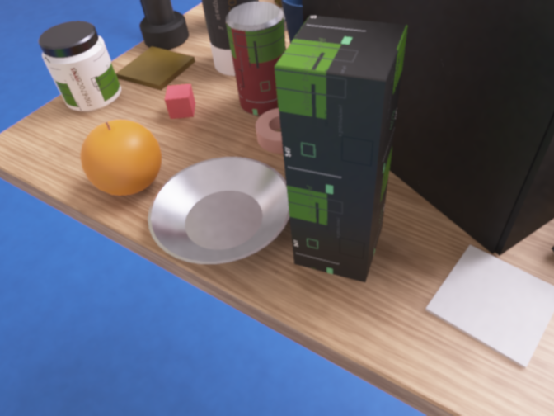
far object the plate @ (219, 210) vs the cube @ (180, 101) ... the cube
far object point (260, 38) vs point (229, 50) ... point (229, 50)
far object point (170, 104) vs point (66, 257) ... point (66, 257)
